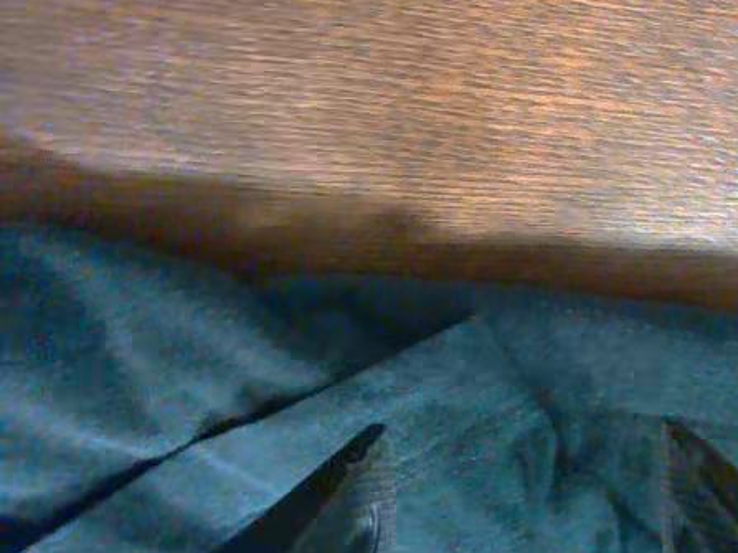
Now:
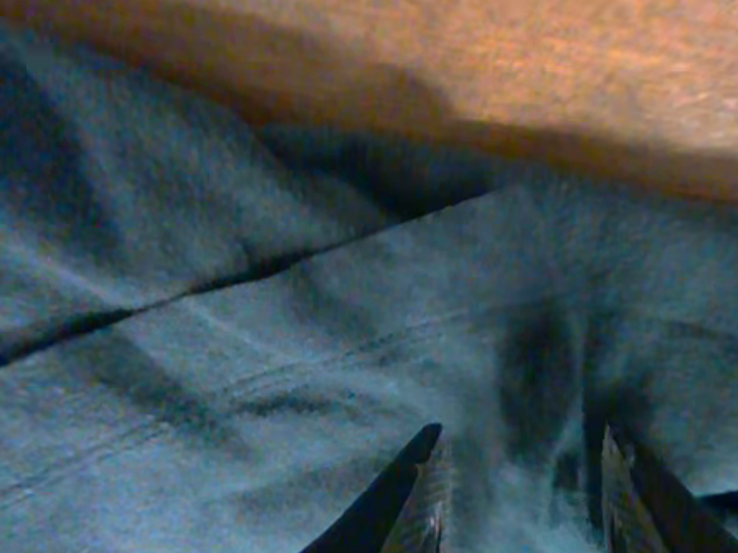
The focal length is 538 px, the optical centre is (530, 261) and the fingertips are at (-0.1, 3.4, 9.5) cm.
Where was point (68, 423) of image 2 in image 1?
out of view
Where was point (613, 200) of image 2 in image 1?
[587, 312]
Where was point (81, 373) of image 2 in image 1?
[108, 536]
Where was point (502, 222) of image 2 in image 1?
[473, 347]
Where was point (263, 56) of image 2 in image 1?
[261, 219]
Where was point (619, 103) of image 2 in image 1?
[584, 221]
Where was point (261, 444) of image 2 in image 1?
out of view
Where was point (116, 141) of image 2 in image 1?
[132, 319]
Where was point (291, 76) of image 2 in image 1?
[287, 232]
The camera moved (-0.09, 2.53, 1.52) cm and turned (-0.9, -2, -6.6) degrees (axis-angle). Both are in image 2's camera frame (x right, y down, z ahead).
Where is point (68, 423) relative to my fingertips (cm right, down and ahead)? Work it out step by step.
Match in image 1: out of view, so can't triangulate
Depth: about 11.8 cm
Right of the camera: about -10.3 cm
Down from the camera: about 3.6 cm
From the fingertips = (right, down, depth) - fingertips = (-10.3, 3.6, 11.8) - (-0.1, 3.4, 9.5) = (-10.2, 0.2, 2.3) cm
Between the fingers? no
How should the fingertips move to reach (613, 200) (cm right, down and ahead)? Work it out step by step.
Match in image 1: (587, 312)
Lens distortion: small
With the camera's turn undone = (587, 312) rotated by (0.9, 2, 6.6) degrees = (600, 311)
Disparity in y = 311 - 200 = 111 px
Pixels from centre = 311 - 261 = 50 px
Depth = (focal length * move down - pixels from centre * move ahead) / disparity = (538 * 2.53 - 50 * 1.52) / 111 = (1361.14 - 76) / 111 = 1285.14 / 111 = 11.6 cm
Right of the camera = (x - centre x) * depth / focal length = (613 - 530) * 11.6 / 538 = 1.8 cm
Down from the camera = (y - centre y) * depth / focal length = (200 - 261) * 11.6 / 538 = -1.3 cm
From the fingertips = (right, down, depth) - fingertips = (1.8, -1.3, 11.6) - (-0.1, 3.4, 9.5) = (1.9, -4.7, 2.1) cm
Between the fingers? no
